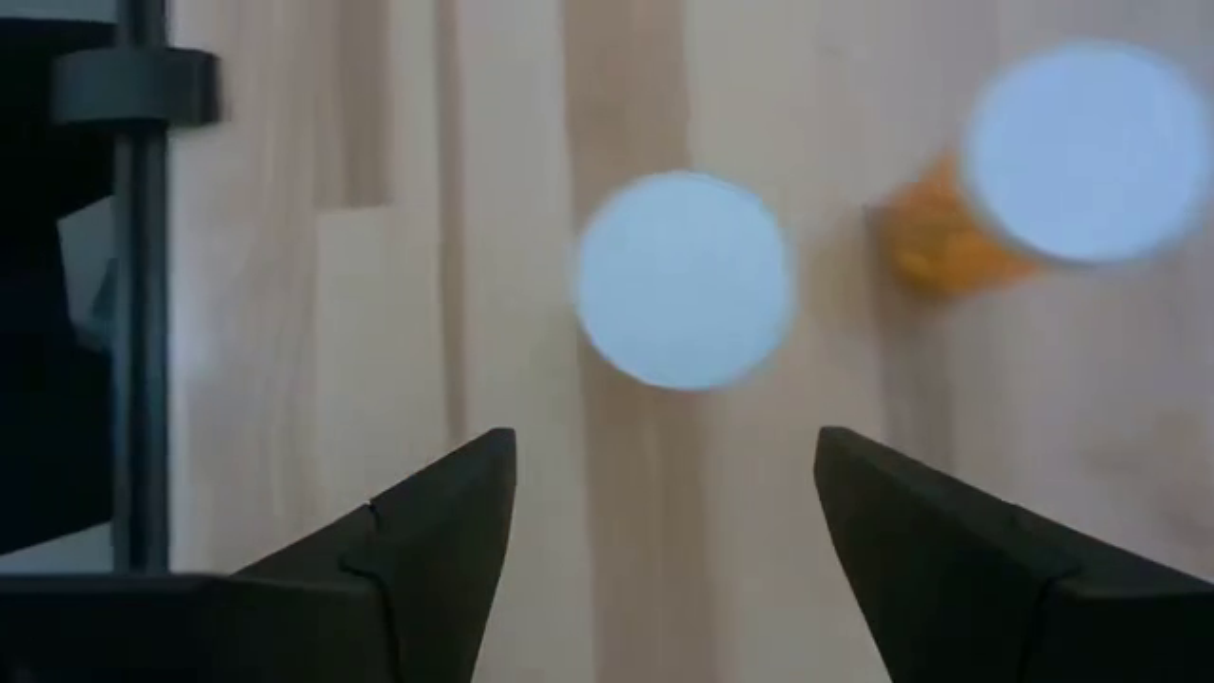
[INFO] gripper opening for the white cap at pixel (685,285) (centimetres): 4.4
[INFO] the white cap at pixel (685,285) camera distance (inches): 5.1
